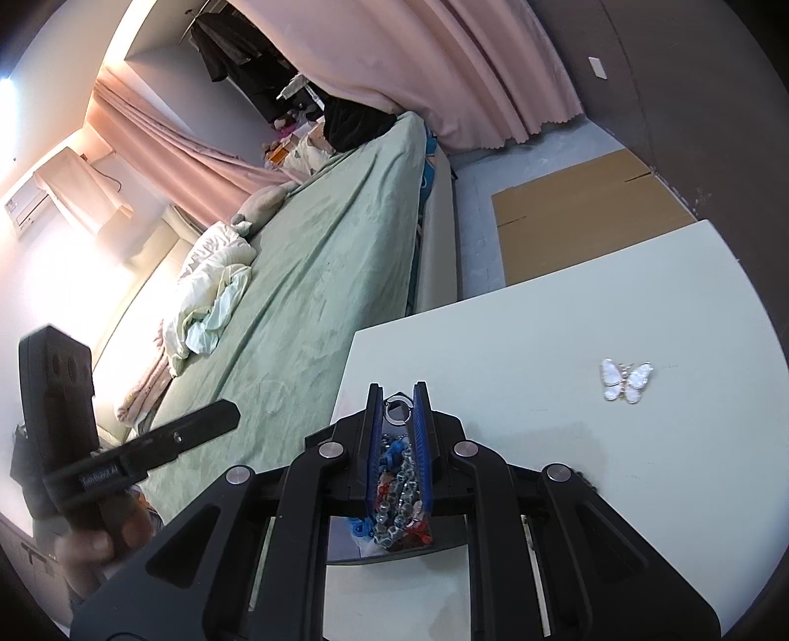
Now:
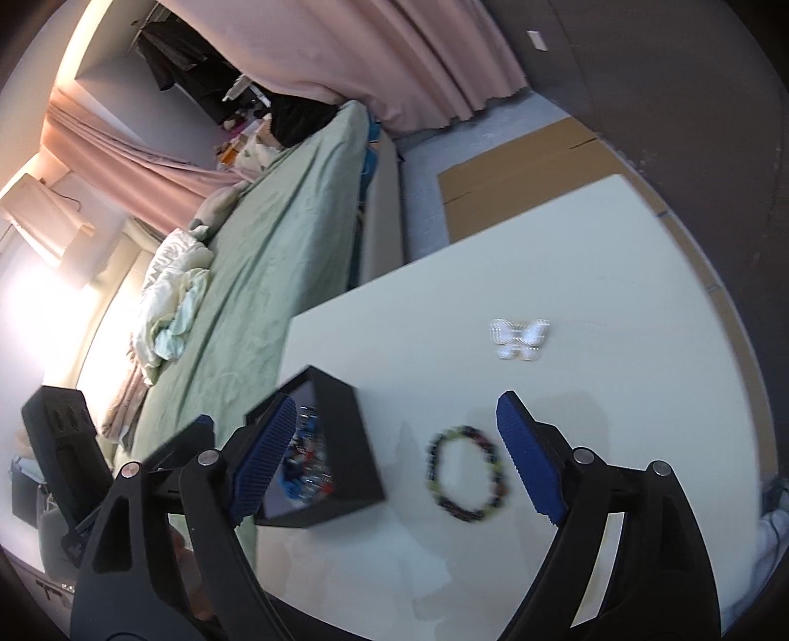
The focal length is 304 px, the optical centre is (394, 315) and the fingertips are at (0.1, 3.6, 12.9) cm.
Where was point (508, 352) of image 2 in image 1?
[614, 394]
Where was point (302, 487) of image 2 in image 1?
[374, 526]
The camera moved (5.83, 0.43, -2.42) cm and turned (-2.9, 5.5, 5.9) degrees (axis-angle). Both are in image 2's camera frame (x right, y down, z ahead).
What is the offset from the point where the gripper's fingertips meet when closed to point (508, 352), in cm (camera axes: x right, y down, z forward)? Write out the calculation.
In image 1: (614, 394)
Lens distortion: too large to triangulate
Depth ≈ 20.7 cm
Right of the camera ≈ 8.2 cm
Down from the camera ≈ 2.6 cm
From the fingertips = (right, down, depth) - fingertips = (8.2, 2.6, 20.7) - (0.1, 3.6, 12.9) = (8.1, -1.0, 7.8) cm
Would closing now pinch that exact spot? no
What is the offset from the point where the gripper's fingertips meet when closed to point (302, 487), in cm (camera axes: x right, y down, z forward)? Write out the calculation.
In image 1: (374, 526)
Lens distortion: too large to triangulate
Depth ≈ 21.1 cm
Right of the camera ≈ -7.5 cm
Down from the camera ≈ 14.0 cm
From the fingertips = (right, down, depth) - fingertips = (-7.5, 14.0, 21.1) - (0.1, 3.6, 12.9) = (-7.6, 10.4, 8.2) cm
Would closing now pinch that exact spot? no
